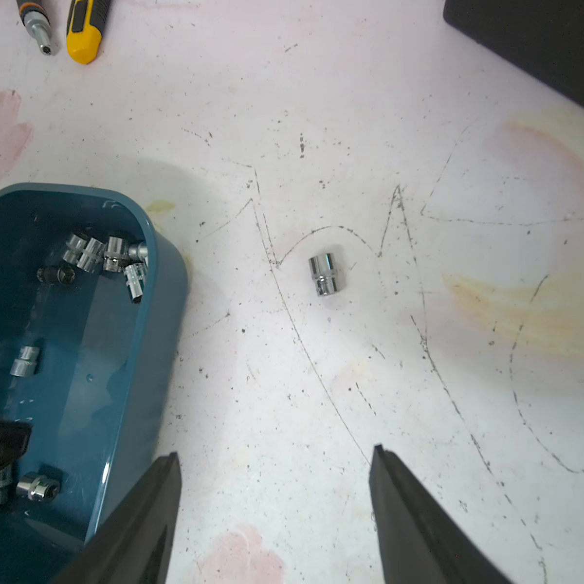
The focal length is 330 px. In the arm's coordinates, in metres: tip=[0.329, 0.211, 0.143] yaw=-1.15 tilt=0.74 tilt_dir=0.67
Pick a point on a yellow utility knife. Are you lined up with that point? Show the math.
Yellow utility knife: at (86, 23)
Spot straight below the gripper: (316, 417)
Gap right in the image ~ -0.209 m
Gap up in the image ~ 0.330 m
Image right, in the arm's axes = (cos(yaw), sin(yaw)) = (cos(-1.15), sin(-1.15)) = (0.408, -0.913)
Image up, in the arm's axes = (-sin(yaw), cos(yaw)) = (0.913, 0.408)
Move = gap right * image right + gap up * image up = -0.209 * (0.408, -0.913) + 0.330 * (0.913, 0.408) = (0.216, 0.325) m
Goal = tip + move = (0.329, 0.211) + (0.216, 0.325) = (0.545, 0.536) m
Distance to move = sqrt(0.216**2 + 0.325**2) = 0.390 m
Lined up (within 0.02 m)? 0.390 >= 0.02, so no
